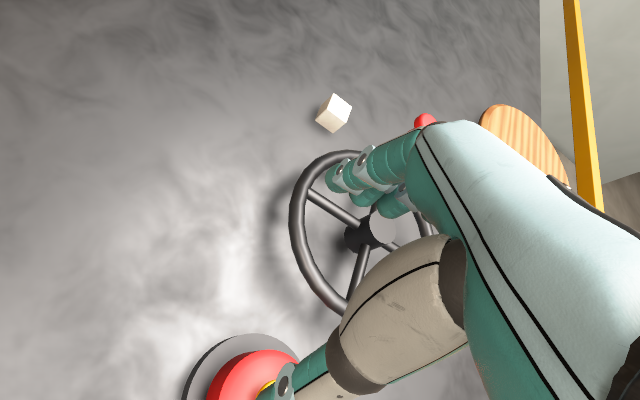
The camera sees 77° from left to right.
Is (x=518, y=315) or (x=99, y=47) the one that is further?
(x=99, y=47)

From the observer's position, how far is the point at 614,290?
0.066m

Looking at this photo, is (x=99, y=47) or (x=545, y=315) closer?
(x=545, y=315)

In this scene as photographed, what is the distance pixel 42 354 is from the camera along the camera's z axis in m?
0.283

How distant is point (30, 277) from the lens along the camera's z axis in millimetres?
294

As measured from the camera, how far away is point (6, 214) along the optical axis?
0.299 meters

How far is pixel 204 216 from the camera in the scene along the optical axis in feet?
1.254

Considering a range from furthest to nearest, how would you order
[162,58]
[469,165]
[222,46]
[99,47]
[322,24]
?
1. [322,24]
2. [222,46]
3. [162,58]
4. [99,47]
5. [469,165]

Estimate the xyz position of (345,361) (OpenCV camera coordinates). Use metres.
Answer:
(0.007, 0.047, 0.118)

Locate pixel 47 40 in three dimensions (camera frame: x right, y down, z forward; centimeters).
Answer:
(-24.2, -14.1, 36.0)

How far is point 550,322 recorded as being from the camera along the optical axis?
0.069 metres

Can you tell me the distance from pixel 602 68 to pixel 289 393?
2.974 metres

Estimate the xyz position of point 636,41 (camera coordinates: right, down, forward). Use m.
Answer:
(1.760, -0.881, 2.253)

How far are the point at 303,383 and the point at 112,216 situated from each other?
0.882 feet

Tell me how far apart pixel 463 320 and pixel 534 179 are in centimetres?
3.8

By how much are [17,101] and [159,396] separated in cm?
26.2

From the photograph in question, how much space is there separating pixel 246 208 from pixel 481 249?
13.39 inches

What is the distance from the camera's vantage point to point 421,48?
0.703 meters

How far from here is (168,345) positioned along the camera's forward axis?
1.075 feet

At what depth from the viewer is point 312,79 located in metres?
0.527

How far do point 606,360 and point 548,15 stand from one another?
2.754 meters

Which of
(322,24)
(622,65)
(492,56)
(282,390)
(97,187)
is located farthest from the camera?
(622,65)

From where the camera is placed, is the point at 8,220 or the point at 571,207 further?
the point at 8,220
